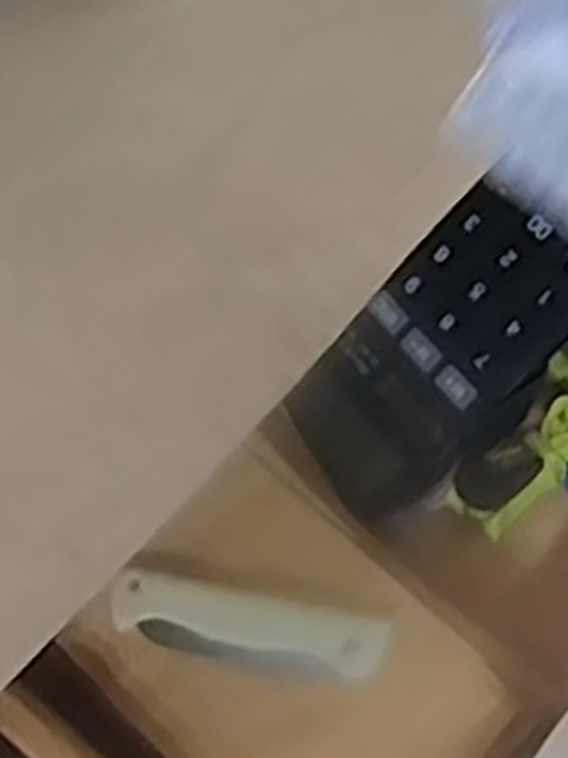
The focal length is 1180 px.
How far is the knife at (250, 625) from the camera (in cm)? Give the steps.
Edge pixels: (107, 597), (383, 656)
Actual size parallel to the image plane ~ 10.2 cm
Apparent size = sqrt((383 - 107)**2 + (656 - 597)**2) = 282 px
Depth = focal length * actual size / apparent size = 1180 * 10.2 / 282 = 42.7 cm
